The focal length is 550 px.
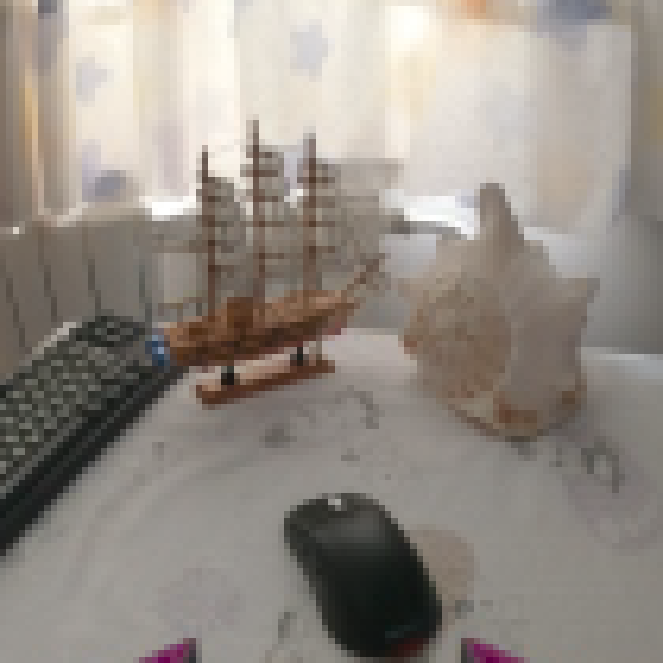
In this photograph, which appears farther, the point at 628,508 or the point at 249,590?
the point at 628,508

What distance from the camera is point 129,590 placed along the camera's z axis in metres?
0.293

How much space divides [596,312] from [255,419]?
0.639m

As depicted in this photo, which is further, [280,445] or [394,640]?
[280,445]

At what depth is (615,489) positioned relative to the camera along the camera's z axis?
38.1 cm

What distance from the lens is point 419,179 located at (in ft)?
2.355

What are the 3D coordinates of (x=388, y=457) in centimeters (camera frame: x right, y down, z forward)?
(4.4, 9.6, 41.8)

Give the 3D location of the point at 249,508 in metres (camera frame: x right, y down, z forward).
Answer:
(-0.057, 0.120, 0.365)

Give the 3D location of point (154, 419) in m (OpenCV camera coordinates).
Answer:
(-0.153, 0.072, 0.457)

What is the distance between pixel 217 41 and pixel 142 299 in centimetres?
39.7

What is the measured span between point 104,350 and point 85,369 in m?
0.035

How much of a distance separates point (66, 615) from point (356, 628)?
0.577 ft

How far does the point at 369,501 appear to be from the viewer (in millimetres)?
341

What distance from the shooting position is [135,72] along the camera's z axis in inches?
26.00

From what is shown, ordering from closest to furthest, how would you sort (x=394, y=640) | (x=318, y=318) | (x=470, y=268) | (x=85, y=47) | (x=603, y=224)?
(x=394, y=640) < (x=470, y=268) < (x=318, y=318) < (x=603, y=224) < (x=85, y=47)

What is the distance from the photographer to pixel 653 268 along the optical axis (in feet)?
2.588

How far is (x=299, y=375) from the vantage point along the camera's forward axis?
0.518 meters

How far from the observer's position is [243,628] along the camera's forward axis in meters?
0.274

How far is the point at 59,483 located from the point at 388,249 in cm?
56.0

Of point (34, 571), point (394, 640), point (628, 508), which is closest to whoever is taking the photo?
point (394, 640)

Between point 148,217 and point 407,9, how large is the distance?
18.21 inches

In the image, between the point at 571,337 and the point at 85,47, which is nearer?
the point at 571,337

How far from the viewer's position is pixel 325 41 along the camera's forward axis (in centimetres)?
67.2
